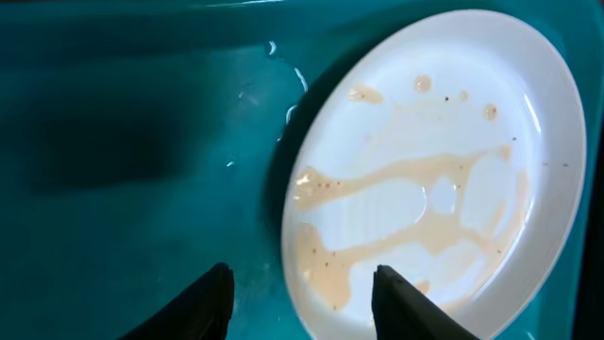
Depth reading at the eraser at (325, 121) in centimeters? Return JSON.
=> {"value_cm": null}
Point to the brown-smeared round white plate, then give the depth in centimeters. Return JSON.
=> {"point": [434, 189], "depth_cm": 16.6}
